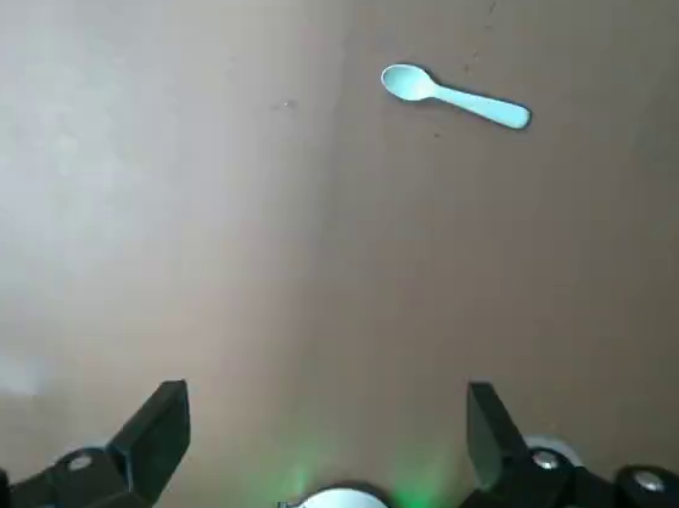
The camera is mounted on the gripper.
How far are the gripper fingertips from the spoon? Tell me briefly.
approx 38.5 centimetres
